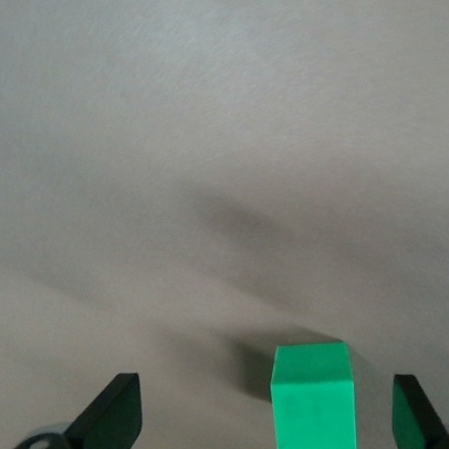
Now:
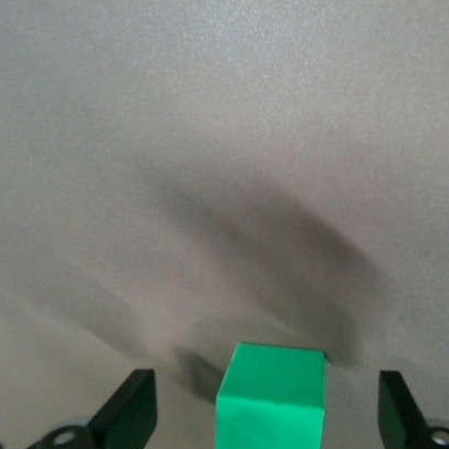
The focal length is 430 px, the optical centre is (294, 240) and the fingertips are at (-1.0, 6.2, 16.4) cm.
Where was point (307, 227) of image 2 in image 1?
[317, 242]
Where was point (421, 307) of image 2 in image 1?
[415, 294]
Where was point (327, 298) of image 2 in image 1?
[340, 296]
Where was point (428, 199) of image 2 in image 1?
[405, 209]
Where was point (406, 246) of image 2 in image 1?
[395, 247]
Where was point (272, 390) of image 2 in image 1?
[311, 374]
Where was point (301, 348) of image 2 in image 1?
[327, 342]
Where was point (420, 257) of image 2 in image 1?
[407, 255]
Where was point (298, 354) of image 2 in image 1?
[326, 346]
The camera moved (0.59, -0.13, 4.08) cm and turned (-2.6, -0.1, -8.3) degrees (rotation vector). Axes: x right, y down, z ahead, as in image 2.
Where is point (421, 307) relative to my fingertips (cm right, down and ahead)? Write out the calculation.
In image 1: (415, 294)
Lens distortion: small
Without the rotation = (415, 294) rotated by (2.6, 0.1, 8.3) degrees = (408, 291)
Parallax in y = 291 − 307 = -16 px
Pixels from centre = 291 − 240 = 51 px
Depth = (focal length × move down − pixels from centre × move ahead) ÷ parallax = (430 × (-0.13) − 51 × 4.08) ÷ (-16) = (-55.9 − 208.08) ÷ (-16) = -263.98 ÷ (-16) = 16.5 cm
Right of the camera = (x − centre x) × depth ÷ focal length = (421 − 294) × 16.5 ÷ 430 = 4.9 cm
Down from the camera = (y − centre y) × depth ÷ focal length = (307 − 240) × 16.5 ÷ 430 = 2.6 cm
From the fingertips = (right, down, depth) − fingertips = (4.9, 2.6, 16.5) − (-1.0, 6.2, 16.4) = (5.9, -3.6, 0.1) cm
Between the fingers? no
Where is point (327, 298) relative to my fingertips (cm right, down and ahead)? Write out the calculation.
In image 1: (340, 296)
Lens distortion: small, but the shift is too small to rely on once the turn is undone
Depth ≈ 15.8 cm
Right of the camera = (x − centre x) × depth ÷ focal length = (327 − 294) × 15.8 ÷ 430 = 1.2 cm
Down from the camera = (y − centre y) × depth ÷ focal length = (298 − 240) × 15.8 ÷ 430 = 2.1 cm
From the fingertips = (right, down, depth) − fingertips = (1.2, 2.1, 15.8) − (-1.0, 6.2, 16.4) = (2.2, -4.1, -0.6) cm
Between the fingers? no
